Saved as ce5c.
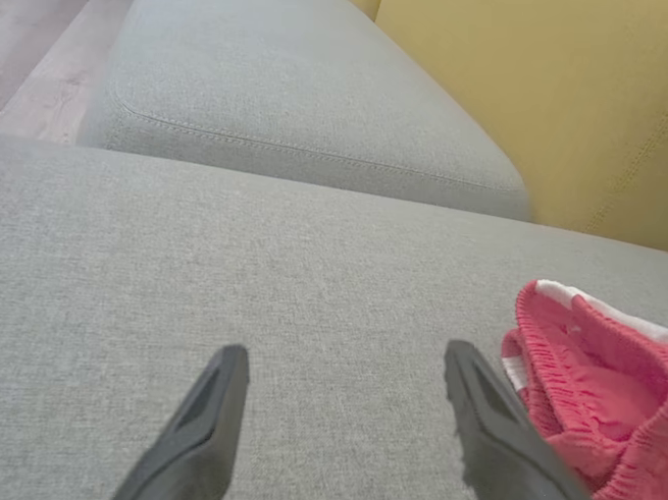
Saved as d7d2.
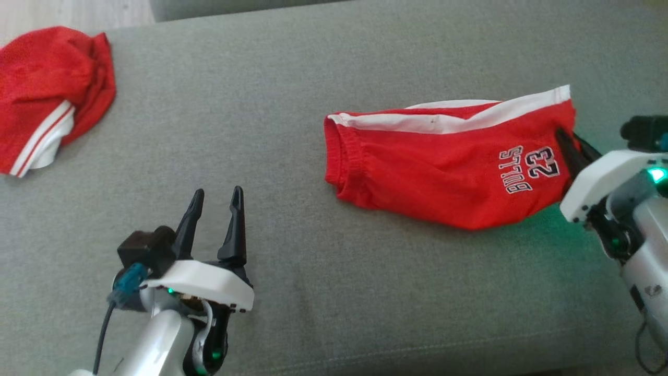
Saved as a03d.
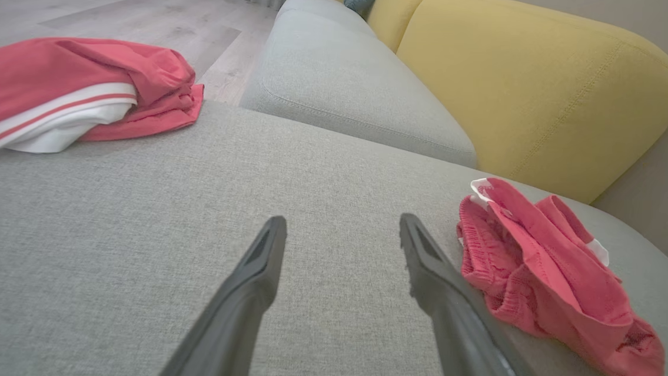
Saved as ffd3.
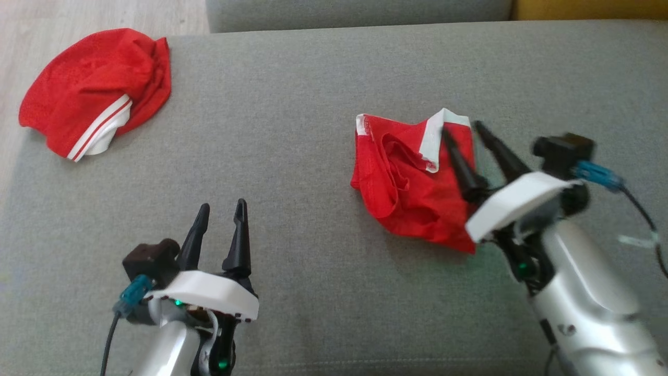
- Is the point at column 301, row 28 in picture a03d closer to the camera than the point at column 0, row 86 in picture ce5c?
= Yes
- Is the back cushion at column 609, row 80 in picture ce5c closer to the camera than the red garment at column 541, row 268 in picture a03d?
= No
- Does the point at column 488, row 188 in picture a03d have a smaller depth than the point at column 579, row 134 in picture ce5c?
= Yes
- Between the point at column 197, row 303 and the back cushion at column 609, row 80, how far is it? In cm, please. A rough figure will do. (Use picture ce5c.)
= 63
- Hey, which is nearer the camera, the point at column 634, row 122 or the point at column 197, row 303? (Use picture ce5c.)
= point at column 197, row 303
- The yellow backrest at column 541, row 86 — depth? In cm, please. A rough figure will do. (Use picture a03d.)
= 62
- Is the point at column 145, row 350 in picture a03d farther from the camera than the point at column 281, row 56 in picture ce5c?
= No
